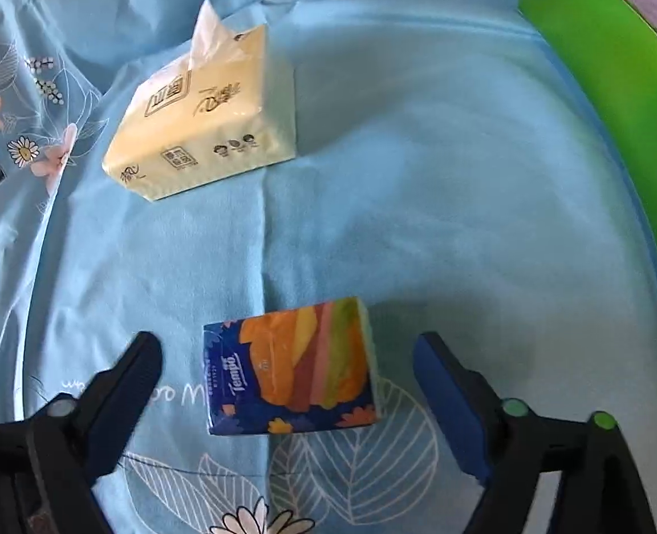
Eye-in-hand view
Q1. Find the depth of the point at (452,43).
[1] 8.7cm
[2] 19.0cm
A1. 2

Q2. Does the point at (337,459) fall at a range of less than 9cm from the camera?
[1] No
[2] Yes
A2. 1

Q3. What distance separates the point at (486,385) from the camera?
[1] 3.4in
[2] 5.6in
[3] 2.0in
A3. 1

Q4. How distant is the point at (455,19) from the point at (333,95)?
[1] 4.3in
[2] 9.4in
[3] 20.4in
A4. 1

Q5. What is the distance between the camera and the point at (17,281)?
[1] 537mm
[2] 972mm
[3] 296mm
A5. 3

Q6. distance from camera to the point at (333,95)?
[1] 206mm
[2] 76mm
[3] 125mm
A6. 1

